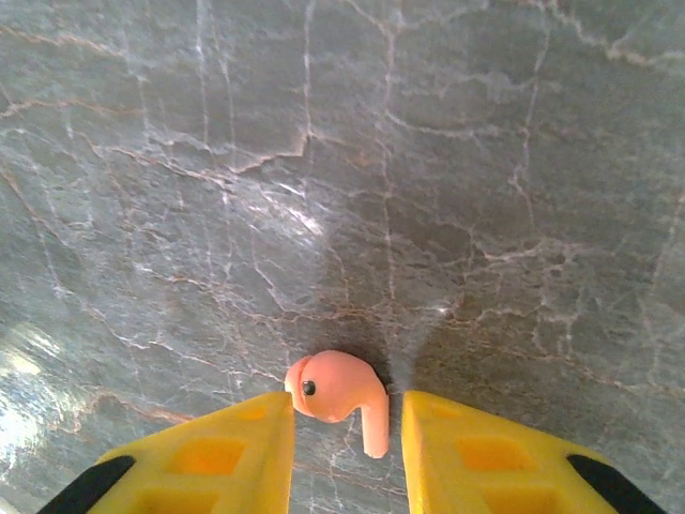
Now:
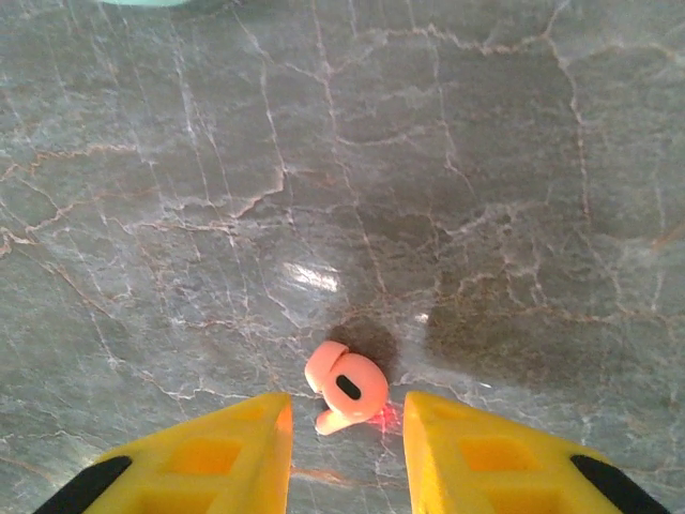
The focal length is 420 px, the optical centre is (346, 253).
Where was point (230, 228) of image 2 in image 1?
[226, 183]
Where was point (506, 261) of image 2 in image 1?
[542, 303]
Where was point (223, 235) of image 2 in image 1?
[216, 188]
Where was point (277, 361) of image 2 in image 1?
[250, 337]
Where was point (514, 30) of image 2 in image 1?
[660, 36]
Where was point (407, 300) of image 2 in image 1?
[415, 313]
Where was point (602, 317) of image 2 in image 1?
[625, 384]
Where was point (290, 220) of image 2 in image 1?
[302, 192]
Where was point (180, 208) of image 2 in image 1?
[168, 143]
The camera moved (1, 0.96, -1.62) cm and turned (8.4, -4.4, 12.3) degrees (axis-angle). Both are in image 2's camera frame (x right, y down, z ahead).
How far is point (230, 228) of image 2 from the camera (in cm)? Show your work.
Same point in image 1: (226, 183)
Lens distortion: small
With the camera's turn undone = (226, 183) rotated by (-8.4, 4.4, -12.3) degrees = (256, 268)
Shift in y = 268 - 228 = 40 px
Pixels from centre = 268 - 253 = 15 px
Depth = (focal length · move down - pixels from centre · move ahead) / shift = (420 · 0.96 - 15 · (-1.62)) / 40 = (403.2 - (-24.3)) / 40 = 427.5 / 40 = 10.7 cm
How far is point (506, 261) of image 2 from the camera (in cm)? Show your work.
Same point in image 1: (542, 303)
Lens distortion: small
With the camera's turn undone = (542, 303) rotated by (-8.4, 4.4, -12.3) degrees = (601, 320)
Shift in x = 601 - 506 = 95 px
Pixels from centre = 601 - 346 = 255 px
Depth = (focal length · move right - pixels from centre · move ahead) / shift = (420 · 1 - 255 · (-1.62)) / 95 = (420 - (-413.1)) / 95 = 833.1 / 95 = 8.8 cm
